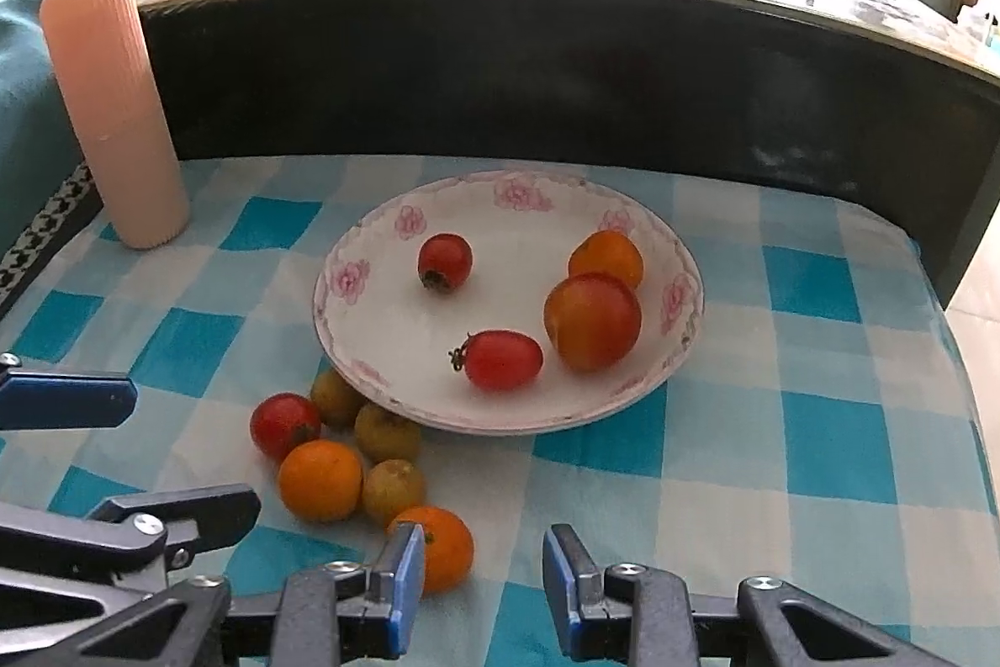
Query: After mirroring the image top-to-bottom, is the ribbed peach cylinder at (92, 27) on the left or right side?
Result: left
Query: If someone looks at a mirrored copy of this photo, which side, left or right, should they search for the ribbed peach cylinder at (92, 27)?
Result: right
